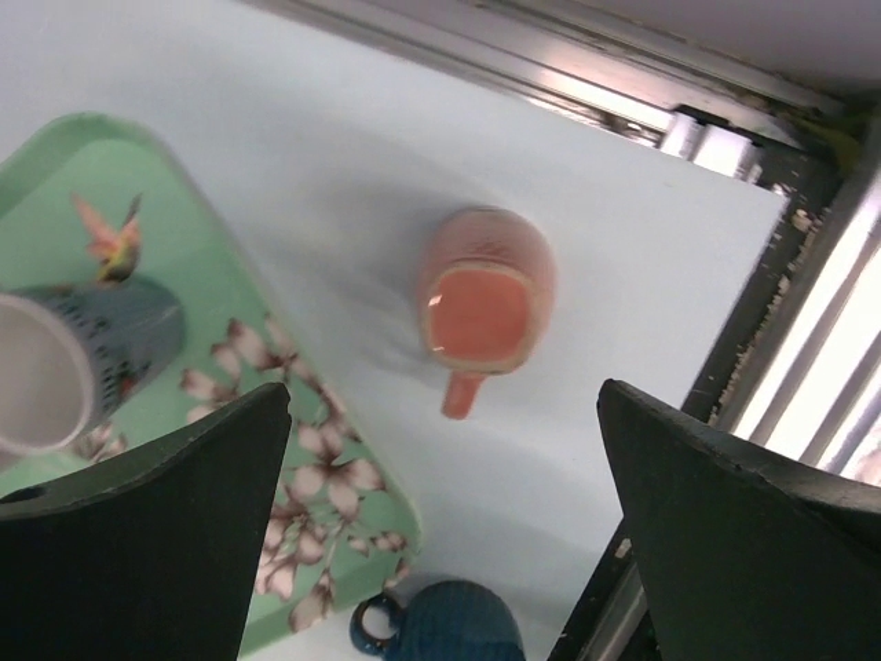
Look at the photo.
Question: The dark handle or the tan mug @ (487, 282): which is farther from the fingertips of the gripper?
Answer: dark handle

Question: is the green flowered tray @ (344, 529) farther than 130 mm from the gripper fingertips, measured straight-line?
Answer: Yes.

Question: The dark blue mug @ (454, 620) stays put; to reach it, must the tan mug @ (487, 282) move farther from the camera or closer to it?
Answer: farther

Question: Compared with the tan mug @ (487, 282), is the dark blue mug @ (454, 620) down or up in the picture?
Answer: down

